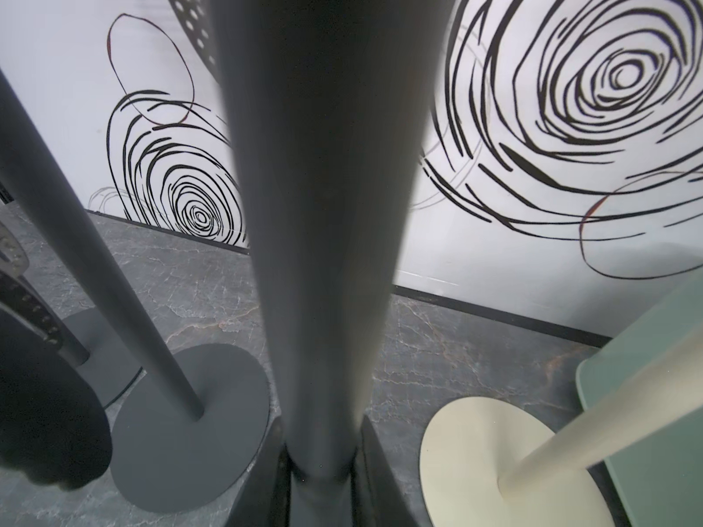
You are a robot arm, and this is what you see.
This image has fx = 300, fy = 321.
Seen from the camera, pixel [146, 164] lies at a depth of 0.43 metres.
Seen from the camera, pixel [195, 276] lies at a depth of 0.39 metres.
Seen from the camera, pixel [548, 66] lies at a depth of 0.26 metres.
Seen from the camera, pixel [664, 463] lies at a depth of 0.22 metres.
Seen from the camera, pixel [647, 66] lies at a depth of 0.25 metres.
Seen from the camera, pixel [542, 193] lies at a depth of 0.32 metres.
